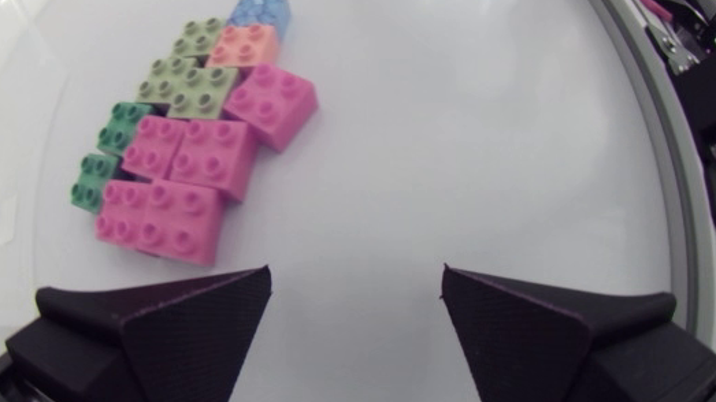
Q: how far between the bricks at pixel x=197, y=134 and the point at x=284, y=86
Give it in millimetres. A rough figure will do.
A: 44 millimetres
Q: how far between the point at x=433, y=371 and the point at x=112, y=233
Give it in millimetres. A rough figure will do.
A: 154 millimetres
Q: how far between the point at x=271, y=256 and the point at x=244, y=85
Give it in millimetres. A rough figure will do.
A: 80 millimetres
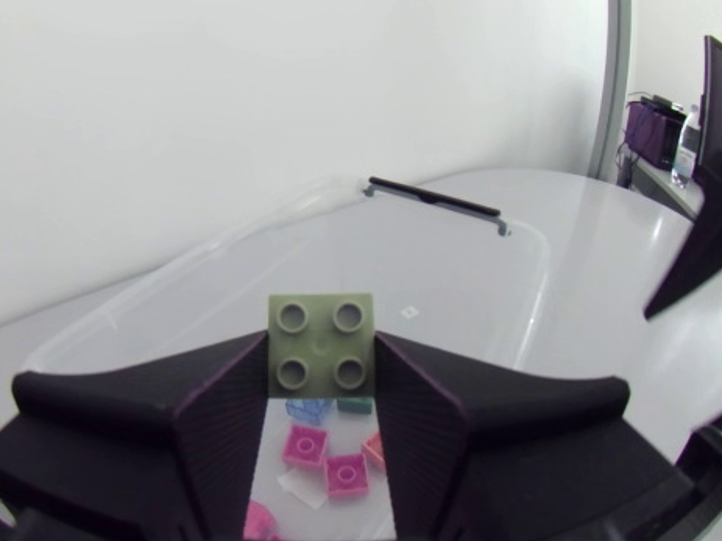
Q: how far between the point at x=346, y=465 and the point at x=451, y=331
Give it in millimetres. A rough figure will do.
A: 199 millimetres
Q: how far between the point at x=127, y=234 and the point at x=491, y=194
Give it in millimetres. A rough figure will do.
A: 661 millimetres
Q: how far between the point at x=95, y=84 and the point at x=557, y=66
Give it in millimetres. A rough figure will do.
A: 1150 millimetres
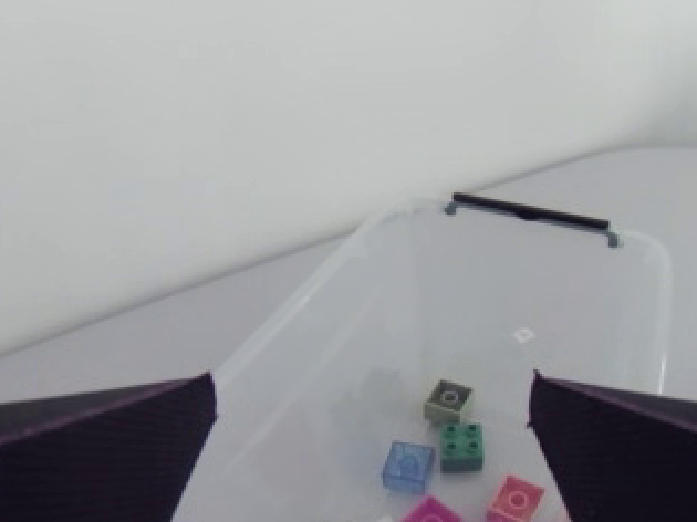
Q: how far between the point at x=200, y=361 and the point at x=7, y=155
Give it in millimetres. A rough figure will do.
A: 303 millimetres
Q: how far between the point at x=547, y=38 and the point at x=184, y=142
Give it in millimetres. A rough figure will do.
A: 516 millimetres
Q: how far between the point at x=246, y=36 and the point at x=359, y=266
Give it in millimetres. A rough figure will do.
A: 316 millimetres
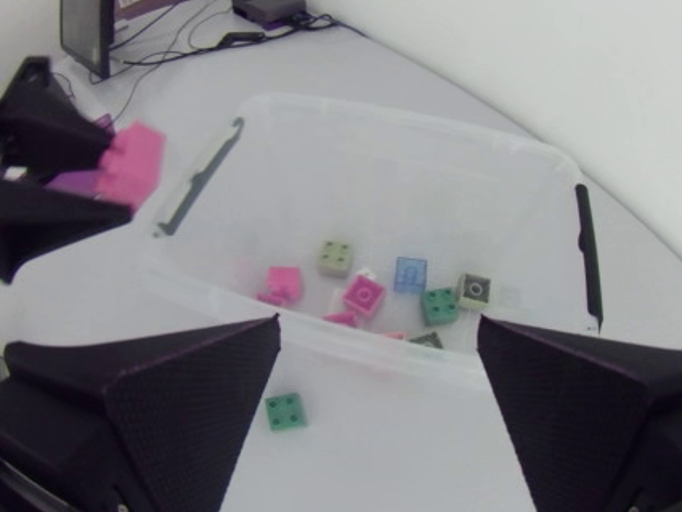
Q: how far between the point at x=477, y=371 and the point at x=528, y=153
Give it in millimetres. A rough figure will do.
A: 181 millimetres
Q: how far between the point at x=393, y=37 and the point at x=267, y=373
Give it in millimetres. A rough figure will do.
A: 745 millimetres
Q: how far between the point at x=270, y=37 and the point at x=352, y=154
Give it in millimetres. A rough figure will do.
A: 586 millimetres
